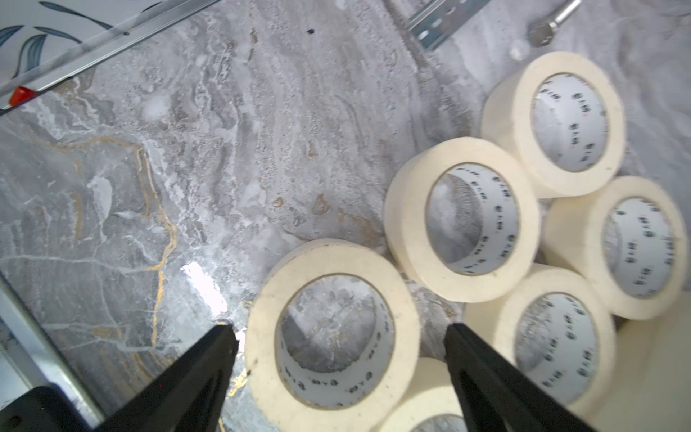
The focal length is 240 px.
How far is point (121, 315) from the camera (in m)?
0.166
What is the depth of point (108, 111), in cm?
17.3
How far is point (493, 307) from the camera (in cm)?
18.7
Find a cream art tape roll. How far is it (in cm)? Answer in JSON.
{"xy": [552, 116], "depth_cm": 24.4}
